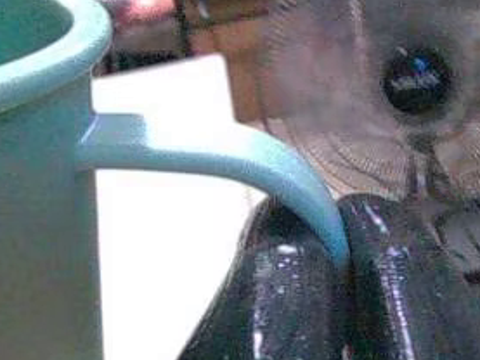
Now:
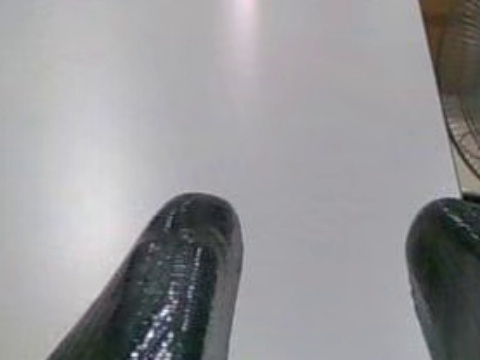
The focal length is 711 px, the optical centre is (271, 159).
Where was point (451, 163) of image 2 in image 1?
hidden
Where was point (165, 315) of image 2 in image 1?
on the gripper
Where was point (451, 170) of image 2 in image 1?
hidden
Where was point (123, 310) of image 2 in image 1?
on the gripper
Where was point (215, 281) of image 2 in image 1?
on the gripper
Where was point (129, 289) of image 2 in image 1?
on the gripper
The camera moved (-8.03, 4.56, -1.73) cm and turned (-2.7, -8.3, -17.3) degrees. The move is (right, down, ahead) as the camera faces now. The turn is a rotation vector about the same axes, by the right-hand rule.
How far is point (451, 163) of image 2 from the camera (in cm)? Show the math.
Same point in image 1: hidden, so can't triangulate
Depth ~ 48.9 cm
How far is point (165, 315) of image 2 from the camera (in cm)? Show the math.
Same point in image 1: it moves with the camera, so can't triangulate
Depth ~ 6.7 cm
